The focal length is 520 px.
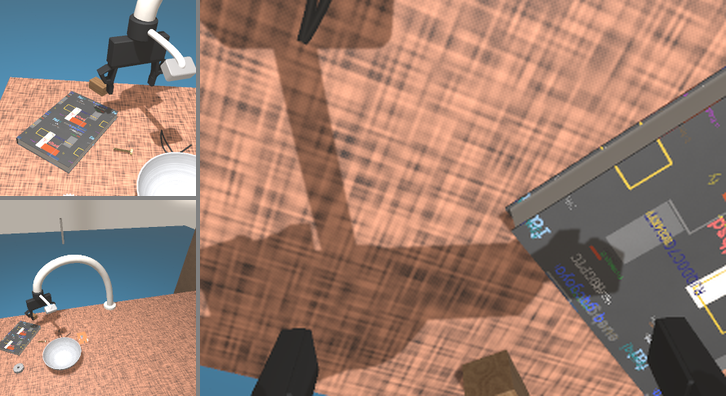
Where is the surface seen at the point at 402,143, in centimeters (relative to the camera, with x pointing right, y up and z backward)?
(-2.7, 2.4, -23.3)

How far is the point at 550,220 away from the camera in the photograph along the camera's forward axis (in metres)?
0.232

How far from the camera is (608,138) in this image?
238 millimetres

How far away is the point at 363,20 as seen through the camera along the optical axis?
206mm

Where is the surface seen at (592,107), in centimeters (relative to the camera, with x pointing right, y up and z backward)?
(5.7, 4.0, -23.1)

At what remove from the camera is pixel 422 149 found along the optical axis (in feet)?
0.769

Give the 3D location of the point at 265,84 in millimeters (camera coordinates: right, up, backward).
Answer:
(-83, 47, -215)

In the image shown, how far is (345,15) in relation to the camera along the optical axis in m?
0.204

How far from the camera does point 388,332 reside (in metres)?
0.286

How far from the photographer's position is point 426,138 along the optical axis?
23.2cm

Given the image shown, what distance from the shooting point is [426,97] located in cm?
22.3

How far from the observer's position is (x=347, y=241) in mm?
256
